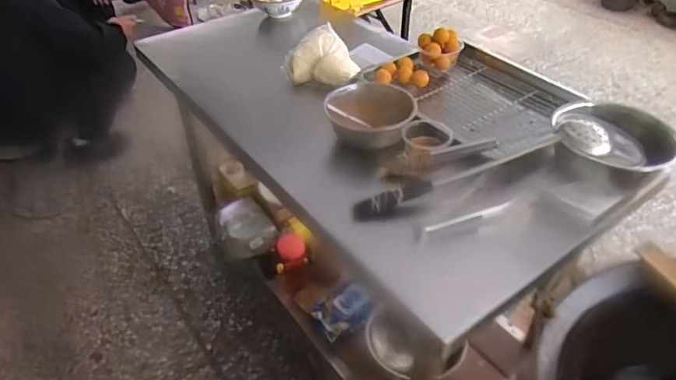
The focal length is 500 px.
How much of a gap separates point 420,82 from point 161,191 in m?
1.367

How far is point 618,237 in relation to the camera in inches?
74.76

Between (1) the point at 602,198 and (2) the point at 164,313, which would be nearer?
(1) the point at 602,198

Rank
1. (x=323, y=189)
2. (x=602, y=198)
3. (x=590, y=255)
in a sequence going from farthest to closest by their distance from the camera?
(x=590, y=255)
(x=323, y=189)
(x=602, y=198)

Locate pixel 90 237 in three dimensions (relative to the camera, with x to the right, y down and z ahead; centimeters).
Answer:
(-96.4, 18.4, 193.9)

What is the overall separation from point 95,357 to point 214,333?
374 mm

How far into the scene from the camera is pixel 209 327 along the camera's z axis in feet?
5.198

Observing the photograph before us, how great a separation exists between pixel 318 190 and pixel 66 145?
143.2 cm

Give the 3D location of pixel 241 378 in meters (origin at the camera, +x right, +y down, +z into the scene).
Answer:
(-0.284, 0.557, 1.467)

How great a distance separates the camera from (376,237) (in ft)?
2.639

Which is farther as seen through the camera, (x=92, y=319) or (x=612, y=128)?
(x=92, y=319)

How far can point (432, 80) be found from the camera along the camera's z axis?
3.937 ft

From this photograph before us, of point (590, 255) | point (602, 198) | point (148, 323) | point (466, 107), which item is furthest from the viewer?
point (590, 255)

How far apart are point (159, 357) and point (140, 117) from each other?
3.730 ft

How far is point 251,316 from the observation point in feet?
5.273

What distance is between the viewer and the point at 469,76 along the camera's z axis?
119.0 centimetres

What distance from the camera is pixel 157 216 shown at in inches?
78.75

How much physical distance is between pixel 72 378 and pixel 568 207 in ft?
4.816

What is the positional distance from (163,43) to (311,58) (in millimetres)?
495

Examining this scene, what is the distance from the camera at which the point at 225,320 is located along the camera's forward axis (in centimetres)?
160.1

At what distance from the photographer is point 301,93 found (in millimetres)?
1216

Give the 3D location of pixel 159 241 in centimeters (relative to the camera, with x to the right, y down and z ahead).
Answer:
(-68.8, 19.6, 191.3)
